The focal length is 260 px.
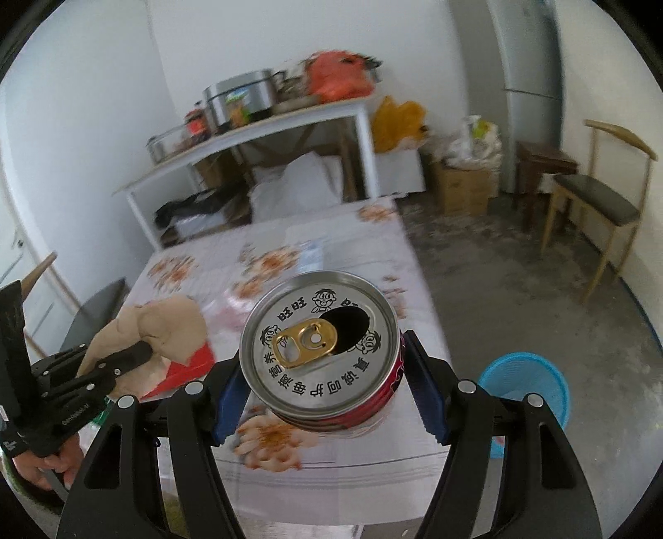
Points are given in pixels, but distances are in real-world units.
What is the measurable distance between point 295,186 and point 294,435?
4.193 feet

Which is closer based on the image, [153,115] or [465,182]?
[465,182]

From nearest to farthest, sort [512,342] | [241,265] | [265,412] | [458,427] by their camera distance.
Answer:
[458,427] < [265,412] < [241,265] < [512,342]

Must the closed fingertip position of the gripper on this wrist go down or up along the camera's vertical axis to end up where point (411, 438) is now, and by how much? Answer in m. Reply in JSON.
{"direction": "down", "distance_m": 0.116}

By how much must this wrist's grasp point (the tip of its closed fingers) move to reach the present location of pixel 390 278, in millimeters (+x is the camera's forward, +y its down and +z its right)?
(238, -29, 89)

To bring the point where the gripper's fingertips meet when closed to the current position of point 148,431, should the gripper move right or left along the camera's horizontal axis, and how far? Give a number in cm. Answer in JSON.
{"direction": "left", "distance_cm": 6.0}

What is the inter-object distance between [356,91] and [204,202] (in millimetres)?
832

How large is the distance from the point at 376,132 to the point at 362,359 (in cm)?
167.3

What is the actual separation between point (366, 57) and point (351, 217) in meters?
1.562

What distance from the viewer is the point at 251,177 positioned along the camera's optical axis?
1368mm

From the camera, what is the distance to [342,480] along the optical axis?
0.173m

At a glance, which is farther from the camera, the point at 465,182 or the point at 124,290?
the point at 465,182

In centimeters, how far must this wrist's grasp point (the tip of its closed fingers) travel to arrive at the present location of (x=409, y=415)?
15.1

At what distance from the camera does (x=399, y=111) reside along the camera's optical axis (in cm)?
134.5

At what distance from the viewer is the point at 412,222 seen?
1.366 m

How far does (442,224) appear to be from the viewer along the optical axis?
4.233 feet

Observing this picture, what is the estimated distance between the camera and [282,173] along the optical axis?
130.6 cm

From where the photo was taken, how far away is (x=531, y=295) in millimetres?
782

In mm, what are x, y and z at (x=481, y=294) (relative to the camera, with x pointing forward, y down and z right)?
(868, 80, 600)

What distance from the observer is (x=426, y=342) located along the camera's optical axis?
28.2 centimetres

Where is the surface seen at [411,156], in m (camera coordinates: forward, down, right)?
(1.430, -0.740, 0.522)

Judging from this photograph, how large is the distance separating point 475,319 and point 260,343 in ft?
2.972

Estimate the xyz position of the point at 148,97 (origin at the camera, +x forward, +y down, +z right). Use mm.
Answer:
(1322, -1466, -1495)

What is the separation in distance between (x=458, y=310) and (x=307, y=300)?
90.4 cm

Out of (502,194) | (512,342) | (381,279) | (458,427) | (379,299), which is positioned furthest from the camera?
(502,194)

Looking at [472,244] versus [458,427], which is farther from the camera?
[472,244]

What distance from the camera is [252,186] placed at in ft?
4.354
